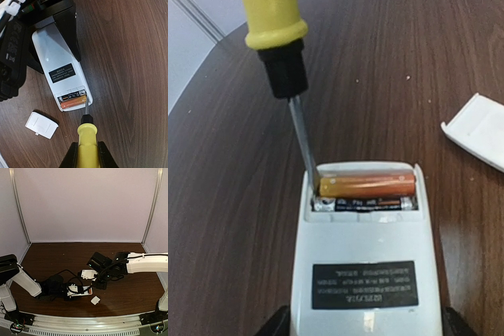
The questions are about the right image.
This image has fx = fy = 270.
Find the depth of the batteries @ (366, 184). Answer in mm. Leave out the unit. 116
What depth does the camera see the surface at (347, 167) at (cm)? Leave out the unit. 12
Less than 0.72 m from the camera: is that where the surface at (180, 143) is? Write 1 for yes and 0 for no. 1
